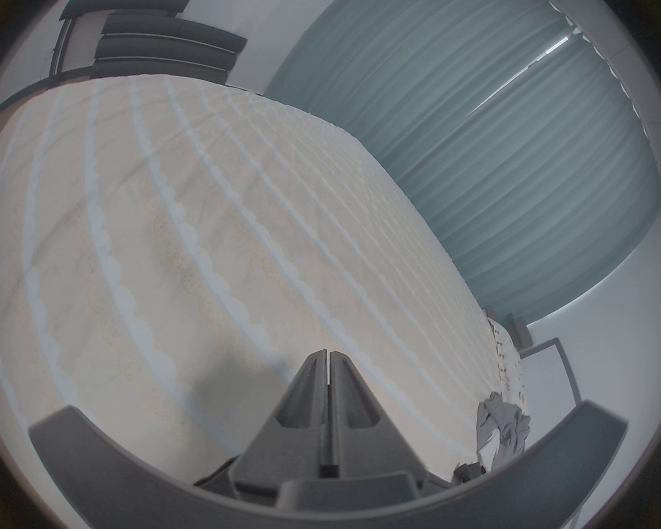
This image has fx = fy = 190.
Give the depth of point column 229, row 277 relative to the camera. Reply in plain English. The camera's distance to point column 229, row 277 comes out to 0.16m.
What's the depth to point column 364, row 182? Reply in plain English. From the look of it, point column 364, row 182 is 0.58m from the camera.
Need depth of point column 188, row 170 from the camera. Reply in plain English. The picture puts point column 188, row 170 at a depth of 0.18m.
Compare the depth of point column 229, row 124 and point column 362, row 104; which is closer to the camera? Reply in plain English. From the camera's viewpoint, the closer of point column 229, row 124 and point column 362, row 104 is point column 229, row 124.
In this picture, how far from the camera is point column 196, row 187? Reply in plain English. The camera is separated from point column 196, row 187 by 0.18m.
